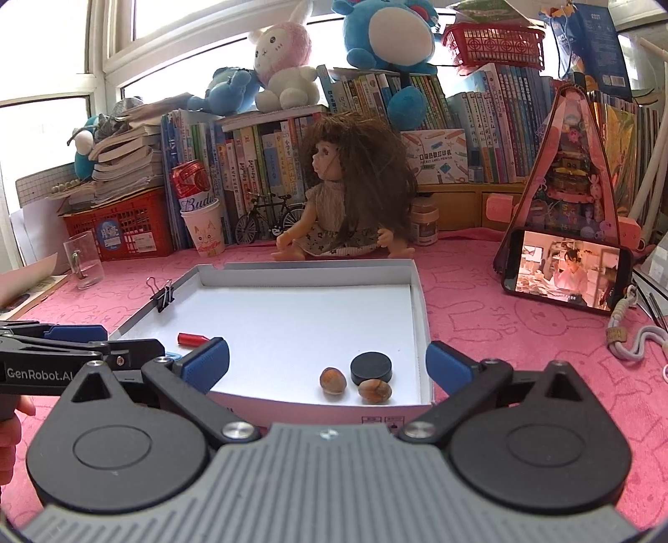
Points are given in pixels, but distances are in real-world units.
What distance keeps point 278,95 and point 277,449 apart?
639 mm

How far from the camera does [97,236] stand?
0.636 metres

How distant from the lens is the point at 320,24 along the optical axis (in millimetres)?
580

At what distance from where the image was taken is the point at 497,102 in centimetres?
45.0

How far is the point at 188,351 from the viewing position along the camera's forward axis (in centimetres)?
29.0

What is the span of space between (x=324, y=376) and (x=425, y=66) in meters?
0.609

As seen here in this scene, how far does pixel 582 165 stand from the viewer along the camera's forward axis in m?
0.261

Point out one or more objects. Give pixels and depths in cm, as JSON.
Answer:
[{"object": "phone", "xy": [564, 272], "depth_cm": 28.4}, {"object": "nuts", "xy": [333, 380], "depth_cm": 22.3}, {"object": "puck", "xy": [372, 368], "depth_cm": 23.7}]

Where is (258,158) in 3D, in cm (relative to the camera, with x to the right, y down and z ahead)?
(-14.4, -21.5, 58.2)

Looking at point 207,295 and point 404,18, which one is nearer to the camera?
point 207,295

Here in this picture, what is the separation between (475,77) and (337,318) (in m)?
0.505

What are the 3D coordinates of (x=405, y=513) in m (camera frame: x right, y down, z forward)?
(0.011, 0.037, 0.035)

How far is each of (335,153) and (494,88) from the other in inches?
13.11

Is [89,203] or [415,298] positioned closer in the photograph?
[415,298]

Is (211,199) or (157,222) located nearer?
(211,199)

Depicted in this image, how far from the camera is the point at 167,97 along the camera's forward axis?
537 millimetres

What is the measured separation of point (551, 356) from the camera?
22.0 centimetres

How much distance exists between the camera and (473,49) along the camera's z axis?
0.441 meters
